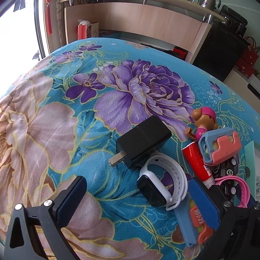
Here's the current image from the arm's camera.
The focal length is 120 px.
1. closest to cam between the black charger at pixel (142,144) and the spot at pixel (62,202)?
The spot at pixel (62,202) sits closer.
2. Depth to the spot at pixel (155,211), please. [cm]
I'd estimate 11cm.
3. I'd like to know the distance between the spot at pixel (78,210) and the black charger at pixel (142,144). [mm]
Approximately 98mm.
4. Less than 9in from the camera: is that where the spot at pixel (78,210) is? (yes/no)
Yes.
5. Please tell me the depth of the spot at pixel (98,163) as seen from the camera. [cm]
13cm or so.
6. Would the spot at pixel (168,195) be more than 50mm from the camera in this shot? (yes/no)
Yes.
